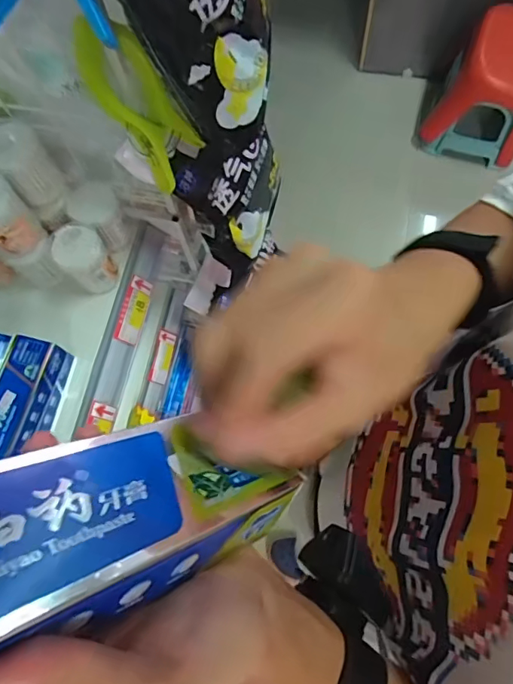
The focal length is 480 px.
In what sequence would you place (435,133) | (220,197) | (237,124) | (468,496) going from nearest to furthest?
1. (468,496)
2. (237,124)
3. (220,197)
4. (435,133)

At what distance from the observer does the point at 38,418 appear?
0.52 m

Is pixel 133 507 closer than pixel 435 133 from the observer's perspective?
Yes

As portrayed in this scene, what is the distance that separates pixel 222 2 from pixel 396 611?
45.5 centimetres

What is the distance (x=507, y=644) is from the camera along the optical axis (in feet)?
0.72

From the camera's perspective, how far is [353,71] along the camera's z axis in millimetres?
2096

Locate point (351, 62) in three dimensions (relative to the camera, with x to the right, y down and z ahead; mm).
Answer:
(397, -1161, 2036)

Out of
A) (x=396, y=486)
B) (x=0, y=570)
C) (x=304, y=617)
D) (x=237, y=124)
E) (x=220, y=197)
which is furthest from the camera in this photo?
(x=220, y=197)

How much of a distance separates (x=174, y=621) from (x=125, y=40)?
442 millimetres

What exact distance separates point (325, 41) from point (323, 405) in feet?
7.08

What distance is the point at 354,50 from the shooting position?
2.01m

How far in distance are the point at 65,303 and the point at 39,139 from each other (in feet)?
0.62

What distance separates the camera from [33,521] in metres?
0.15

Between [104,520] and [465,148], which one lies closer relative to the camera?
[104,520]

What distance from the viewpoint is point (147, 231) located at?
664 millimetres

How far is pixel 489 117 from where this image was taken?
1.63 meters

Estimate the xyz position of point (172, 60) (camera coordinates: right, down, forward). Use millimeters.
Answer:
(-66, -222, 391)

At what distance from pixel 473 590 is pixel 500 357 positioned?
129 mm

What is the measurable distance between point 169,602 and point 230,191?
1.571ft

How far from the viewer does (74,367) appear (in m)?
0.59

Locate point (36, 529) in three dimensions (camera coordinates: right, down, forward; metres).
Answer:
(-0.067, 0.057, 0.147)

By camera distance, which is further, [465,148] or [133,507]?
[465,148]

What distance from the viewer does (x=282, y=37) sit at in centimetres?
193.3
